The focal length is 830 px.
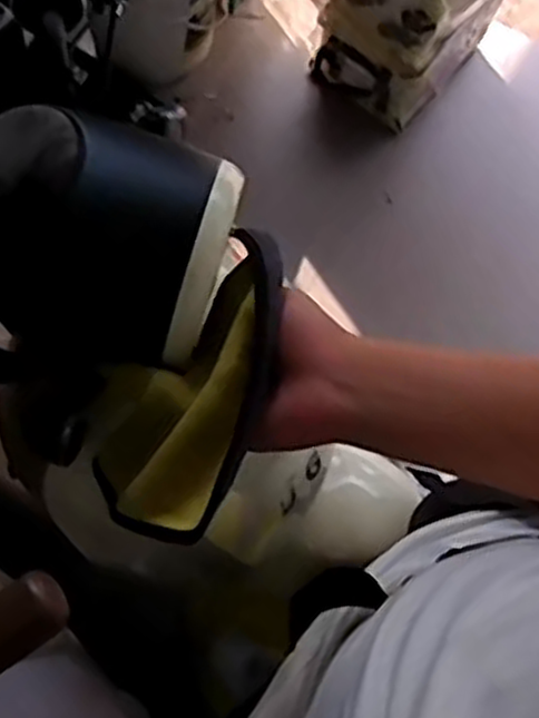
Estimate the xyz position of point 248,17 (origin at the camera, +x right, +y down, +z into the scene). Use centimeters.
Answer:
(-4.6, -75.7, 180.1)

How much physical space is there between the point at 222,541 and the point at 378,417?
0.74m

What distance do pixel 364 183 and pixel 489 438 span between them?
1.43m

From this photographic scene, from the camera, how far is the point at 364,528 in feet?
3.44

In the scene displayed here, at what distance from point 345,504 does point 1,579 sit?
53.9 centimetres

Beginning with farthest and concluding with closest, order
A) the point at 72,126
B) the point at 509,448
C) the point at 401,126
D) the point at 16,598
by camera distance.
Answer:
the point at 401,126, the point at 72,126, the point at 509,448, the point at 16,598

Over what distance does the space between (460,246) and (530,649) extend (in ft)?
5.18

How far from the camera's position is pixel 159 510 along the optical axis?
0.52 metres

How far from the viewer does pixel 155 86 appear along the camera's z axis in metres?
1.71

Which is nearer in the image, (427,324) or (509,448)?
(509,448)

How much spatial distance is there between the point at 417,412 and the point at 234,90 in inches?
56.70

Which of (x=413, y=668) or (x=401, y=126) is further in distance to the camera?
(x=401, y=126)

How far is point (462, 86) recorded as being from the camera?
1.88m

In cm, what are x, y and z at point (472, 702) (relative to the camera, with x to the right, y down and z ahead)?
(8.0, 13.6, 34.6)

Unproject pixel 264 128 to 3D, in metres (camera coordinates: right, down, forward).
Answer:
(-0.012, -0.503, 1.787)

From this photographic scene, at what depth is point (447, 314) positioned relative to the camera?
1848mm

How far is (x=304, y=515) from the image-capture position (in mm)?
1035

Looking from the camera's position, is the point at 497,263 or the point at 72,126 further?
the point at 497,263

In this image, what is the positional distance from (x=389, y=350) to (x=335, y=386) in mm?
37

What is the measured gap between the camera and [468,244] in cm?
186.6

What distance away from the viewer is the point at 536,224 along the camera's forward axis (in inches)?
75.33

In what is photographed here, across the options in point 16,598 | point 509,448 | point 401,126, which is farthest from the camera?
point 401,126

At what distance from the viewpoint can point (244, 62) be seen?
1791mm
